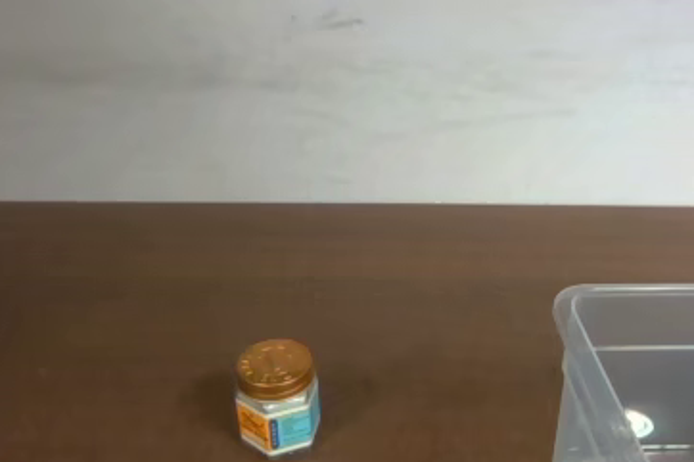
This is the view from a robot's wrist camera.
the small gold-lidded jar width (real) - 4.2 cm
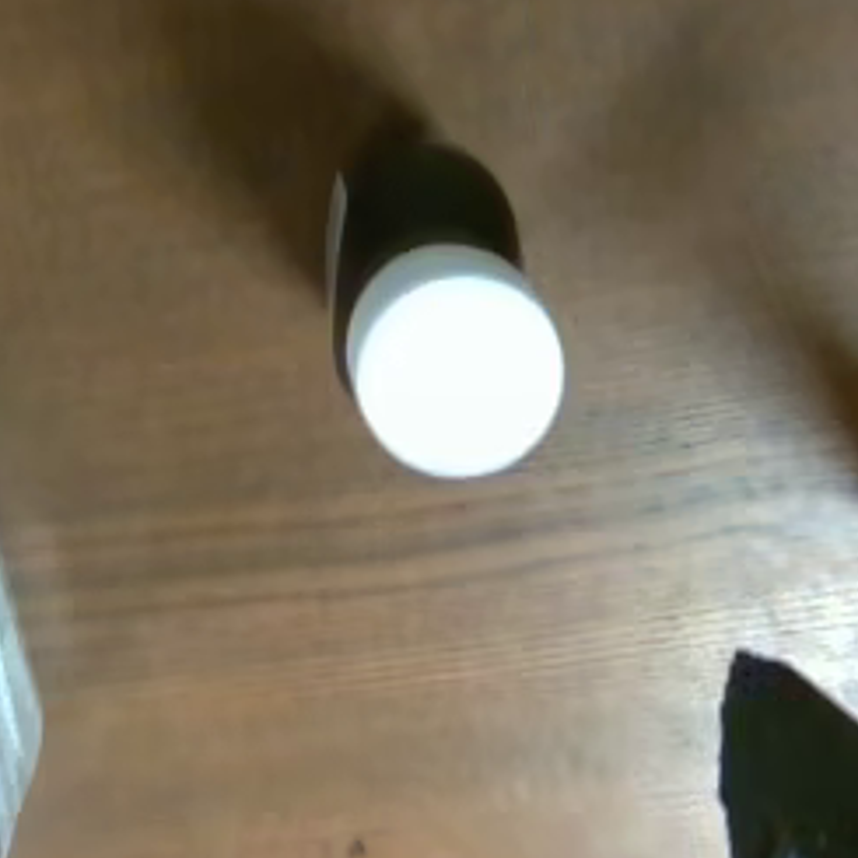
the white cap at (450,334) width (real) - 3.1 cm
